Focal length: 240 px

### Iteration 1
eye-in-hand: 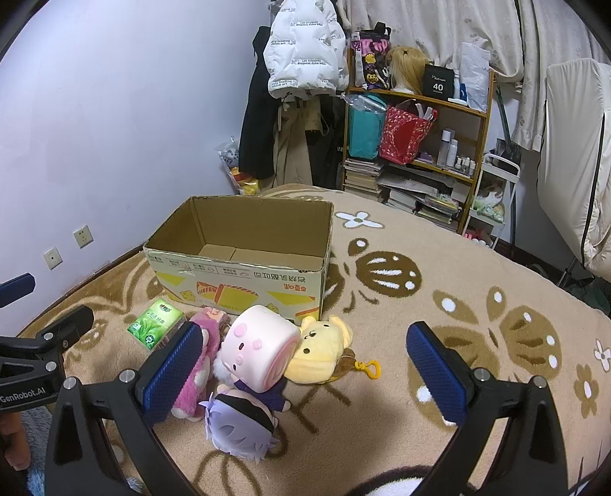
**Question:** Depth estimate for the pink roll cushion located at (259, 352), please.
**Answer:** The estimated depth of the pink roll cushion located at (259, 352) from the camera is 18.9 centimeters.


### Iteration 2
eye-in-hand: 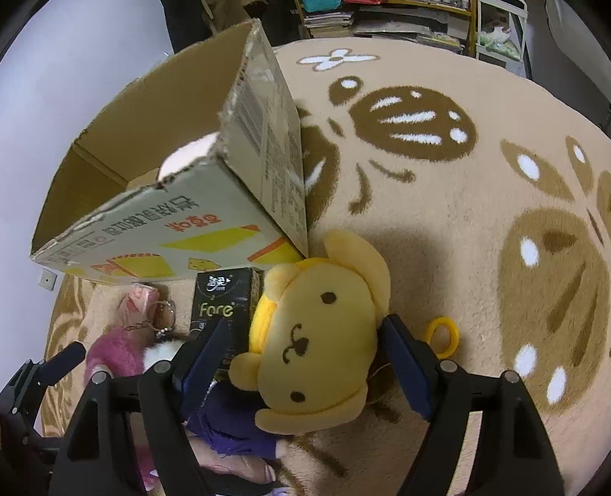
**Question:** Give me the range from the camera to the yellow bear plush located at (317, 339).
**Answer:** Along the camera's viewing axis, the yellow bear plush located at (317, 339) is 9.7 centimeters out.

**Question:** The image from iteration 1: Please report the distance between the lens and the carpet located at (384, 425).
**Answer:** The photo places the carpet located at (384, 425) at a depth of 20.2 centimeters.

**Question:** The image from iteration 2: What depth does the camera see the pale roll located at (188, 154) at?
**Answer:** In camera coordinates, the pale roll located at (188, 154) has a depth of 10.4 centimeters.


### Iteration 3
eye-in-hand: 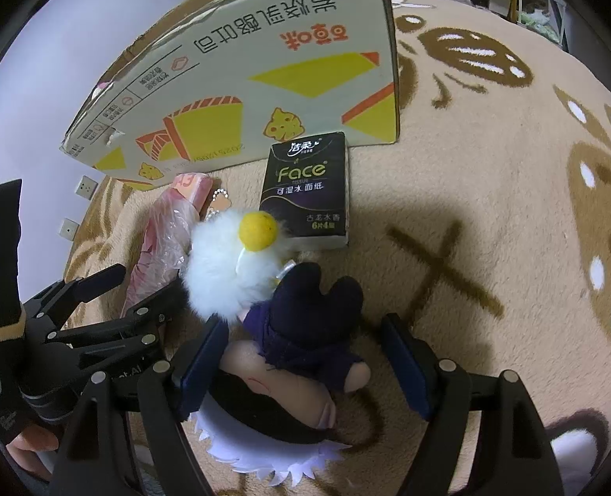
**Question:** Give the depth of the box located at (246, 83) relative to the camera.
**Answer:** The distance between the lens and the box located at (246, 83) is 9.1 centimeters.

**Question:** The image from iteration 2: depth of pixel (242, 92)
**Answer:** As far as I can tell, pixel (242, 92) is 7.7 centimeters from the camera.

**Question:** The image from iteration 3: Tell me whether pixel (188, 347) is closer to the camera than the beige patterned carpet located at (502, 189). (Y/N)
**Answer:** Y

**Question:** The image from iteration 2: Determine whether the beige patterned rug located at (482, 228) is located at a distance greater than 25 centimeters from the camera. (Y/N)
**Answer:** N

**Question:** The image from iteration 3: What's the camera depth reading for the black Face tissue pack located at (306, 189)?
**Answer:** The depth of the black Face tissue pack located at (306, 189) is 11.7 centimeters.

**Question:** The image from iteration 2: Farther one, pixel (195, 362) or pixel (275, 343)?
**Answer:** Between pixel (195, 362) and pixel (275, 343), the object deeper in the scene is pixel (275, 343).

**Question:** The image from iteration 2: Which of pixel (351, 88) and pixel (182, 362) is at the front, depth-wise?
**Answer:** Of pixel (351, 88) and pixel (182, 362), the shallower in depth is pixel (182, 362).

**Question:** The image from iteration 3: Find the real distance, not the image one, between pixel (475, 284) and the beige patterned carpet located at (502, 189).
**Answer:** Taking depth into account, pixel (475, 284) and the beige patterned carpet located at (502, 189) are 6.0 centimeters apart.

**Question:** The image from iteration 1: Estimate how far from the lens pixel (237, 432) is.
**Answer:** Pixel (237, 432) has a depth from the camera of 16.4 centimeters.

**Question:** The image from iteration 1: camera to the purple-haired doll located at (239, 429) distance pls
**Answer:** The distance between the lens and the purple-haired doll located at (239, 429) is 16.6 centimeters.

